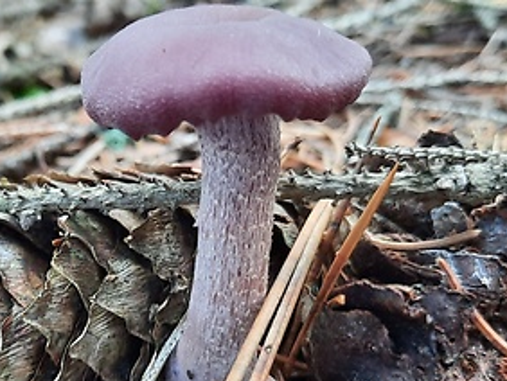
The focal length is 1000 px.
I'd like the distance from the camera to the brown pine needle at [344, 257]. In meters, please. 0.147 m.
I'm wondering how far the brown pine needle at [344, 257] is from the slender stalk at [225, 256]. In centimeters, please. 2.0 cm.
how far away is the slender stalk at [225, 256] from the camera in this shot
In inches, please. 5.5 in.
